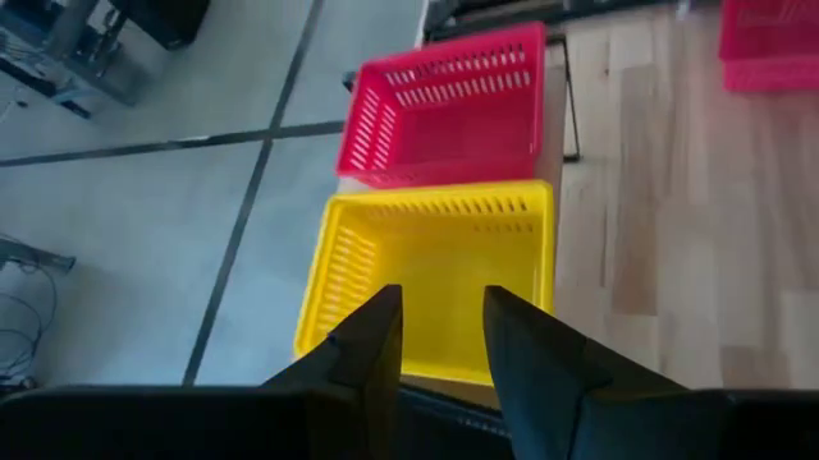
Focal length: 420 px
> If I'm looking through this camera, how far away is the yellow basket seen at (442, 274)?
~30.2 centimetres.
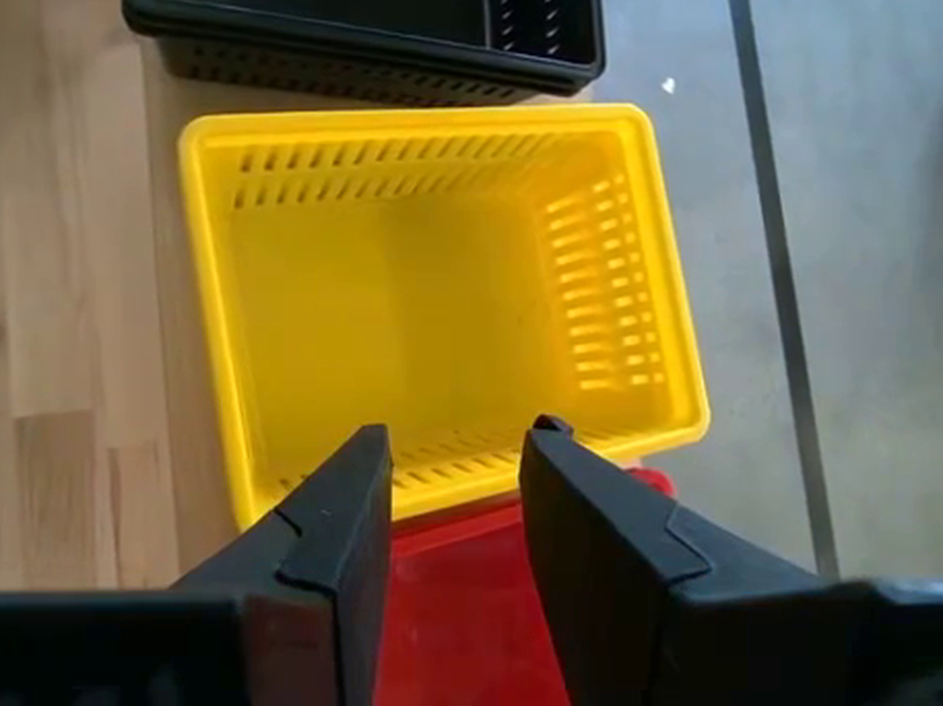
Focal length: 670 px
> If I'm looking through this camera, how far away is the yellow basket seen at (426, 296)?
~27.2 centimetres.
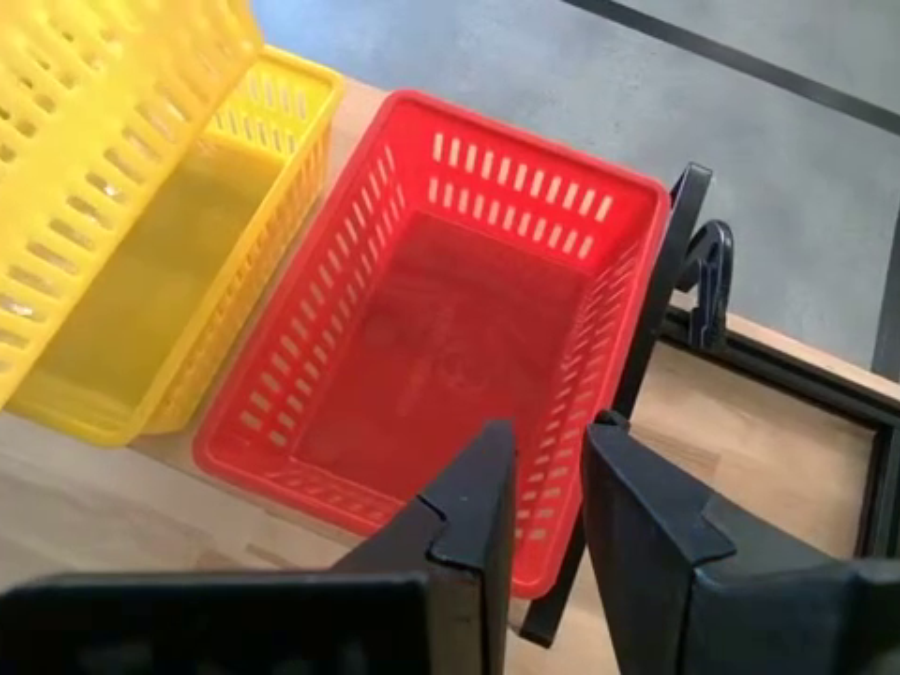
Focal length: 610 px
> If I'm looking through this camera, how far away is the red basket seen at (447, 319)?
~25.8 centimetres.
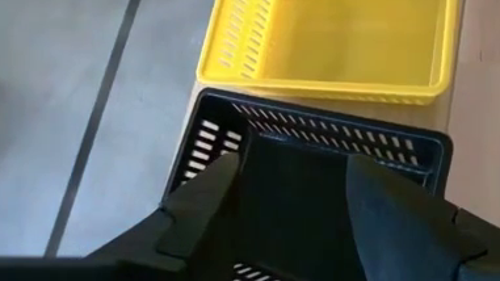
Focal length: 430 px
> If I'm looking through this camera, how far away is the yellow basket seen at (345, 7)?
~35.8 centimetres.
